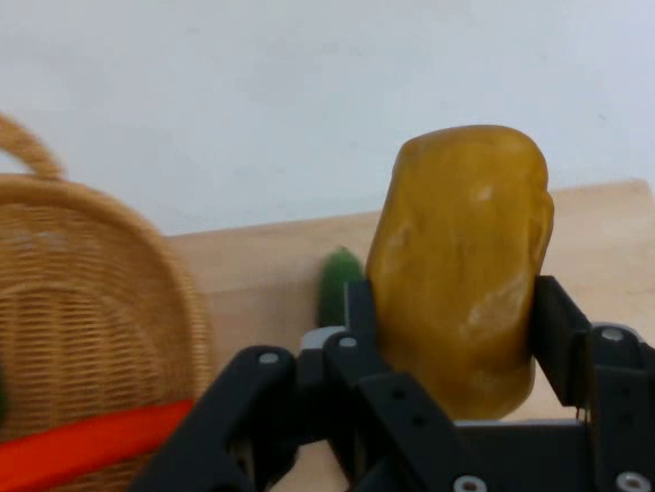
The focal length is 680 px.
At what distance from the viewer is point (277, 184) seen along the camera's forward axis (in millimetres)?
502

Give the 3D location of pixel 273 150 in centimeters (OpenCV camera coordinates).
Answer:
(-4.0, -7.2, 51.3)

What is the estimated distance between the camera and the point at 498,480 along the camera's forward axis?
93 millimetres

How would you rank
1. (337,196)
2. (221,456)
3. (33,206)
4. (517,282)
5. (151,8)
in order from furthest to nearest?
(151,8), (337,196), (33,206), (517,282), (221,456)

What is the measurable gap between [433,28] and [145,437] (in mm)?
368

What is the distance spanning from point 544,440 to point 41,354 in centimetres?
39.7

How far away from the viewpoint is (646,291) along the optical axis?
43.2 cm

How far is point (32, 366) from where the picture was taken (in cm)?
43.9

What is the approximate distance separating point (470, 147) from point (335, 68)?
1.214 ft

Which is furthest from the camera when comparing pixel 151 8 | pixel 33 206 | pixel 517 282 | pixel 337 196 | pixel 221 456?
pixel 151 8

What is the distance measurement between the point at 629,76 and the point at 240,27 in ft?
0.996

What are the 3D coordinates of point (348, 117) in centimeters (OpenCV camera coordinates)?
(1.6, -9.8, 51.8)

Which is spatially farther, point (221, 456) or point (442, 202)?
point (442, 202)

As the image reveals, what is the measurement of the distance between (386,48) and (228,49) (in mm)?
126

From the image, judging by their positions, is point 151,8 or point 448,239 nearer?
point 448,239

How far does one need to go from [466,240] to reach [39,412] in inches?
13.57

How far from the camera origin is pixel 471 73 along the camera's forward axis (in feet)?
1.719

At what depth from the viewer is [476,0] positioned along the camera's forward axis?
1.799 ft

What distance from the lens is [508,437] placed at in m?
0.115

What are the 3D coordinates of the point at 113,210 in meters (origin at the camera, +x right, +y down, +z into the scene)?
(-0.122, -0.021, 0.397)

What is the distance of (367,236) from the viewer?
0.461 metres

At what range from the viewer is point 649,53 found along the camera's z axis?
1.702ft
